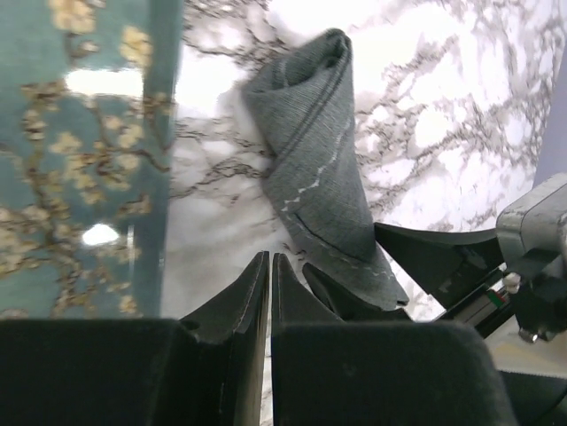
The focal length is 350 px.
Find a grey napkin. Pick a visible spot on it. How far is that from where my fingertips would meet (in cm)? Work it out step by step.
Where the fingertips would meet: pixel (271, 261), depth ≈ 14.9 cm
Grey napkin: pixel (299, 98), depth ≈ 19.9 cm
Ahead = object depth − fingertip depth = 19.9 − 14.9 = 5.0 cm
Right of the fingertips ≈ 1.4 cm
Down from the fingertips ≈ -8.7 cm
Distance = √(ahead² + right² + down²) = √(5.0² + 1.4² + (-8.7)²) = 10.1 cm
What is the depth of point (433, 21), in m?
0.323
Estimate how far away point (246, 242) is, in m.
0.247
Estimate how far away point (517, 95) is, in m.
0.489
